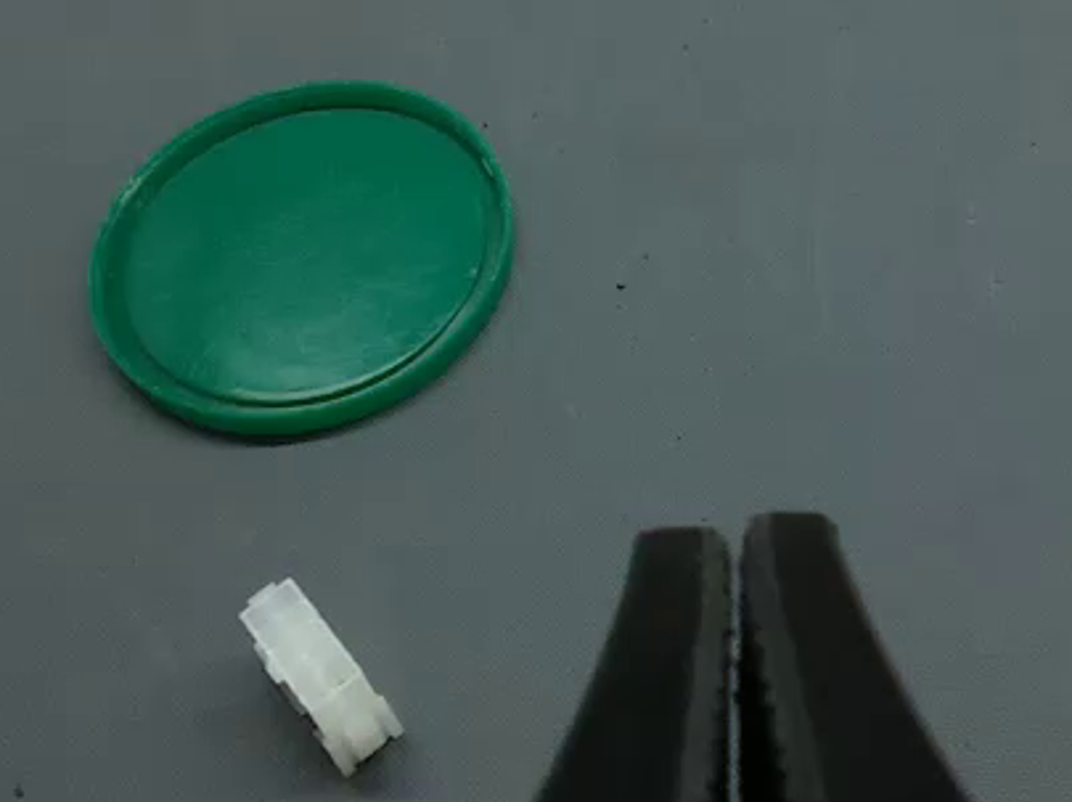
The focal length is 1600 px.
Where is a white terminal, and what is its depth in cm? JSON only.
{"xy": [318, 673], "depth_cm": 25.7}
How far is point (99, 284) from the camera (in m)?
0.325
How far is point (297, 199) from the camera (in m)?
0.341
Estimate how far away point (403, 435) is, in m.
0.304
